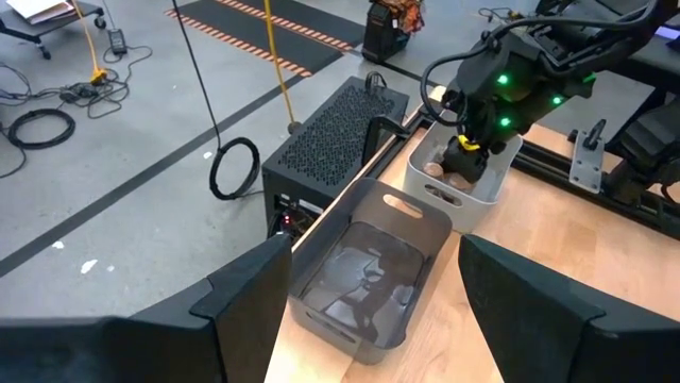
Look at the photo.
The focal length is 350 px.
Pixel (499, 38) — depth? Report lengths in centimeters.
About 36.1 centimeters.
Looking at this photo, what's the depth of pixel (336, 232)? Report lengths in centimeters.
About 47.4 centimeters.
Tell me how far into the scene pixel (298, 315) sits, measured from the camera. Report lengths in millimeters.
I'd say 379 millimeters.
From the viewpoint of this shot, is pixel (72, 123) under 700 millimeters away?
no
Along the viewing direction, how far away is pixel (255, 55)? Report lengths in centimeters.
Its depth is about 249.6 centimeters.
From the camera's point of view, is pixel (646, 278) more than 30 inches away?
no
